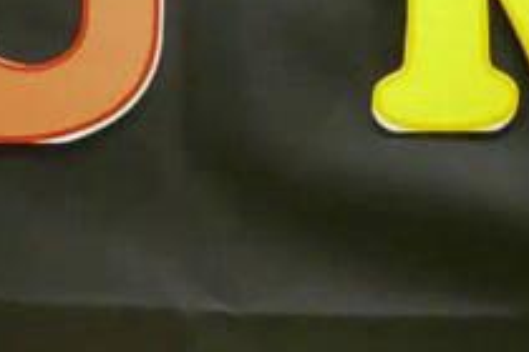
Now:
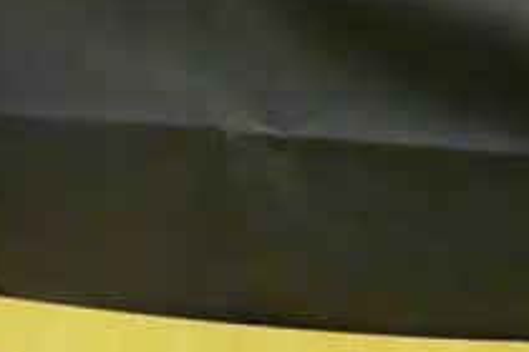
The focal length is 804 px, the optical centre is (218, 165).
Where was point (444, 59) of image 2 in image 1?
[386, 228]
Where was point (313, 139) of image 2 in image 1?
[267, 311]
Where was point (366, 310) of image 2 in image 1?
out of view
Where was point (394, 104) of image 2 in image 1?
[341, 274]
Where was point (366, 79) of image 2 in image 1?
[312, 252]
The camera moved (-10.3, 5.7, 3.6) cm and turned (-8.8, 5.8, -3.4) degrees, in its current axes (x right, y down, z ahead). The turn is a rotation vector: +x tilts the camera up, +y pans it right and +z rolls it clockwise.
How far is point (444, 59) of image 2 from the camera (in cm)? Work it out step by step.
Same point in image 1: (386, 228)
Lens distortion: too large to triangulate
Depth by eye ≈ 58.1 cm
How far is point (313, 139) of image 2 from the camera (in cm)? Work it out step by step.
Same point in image 1: (267, 311)
Lens distortion: too large to triangulate
Depth by eye ≈ 60.9 cm
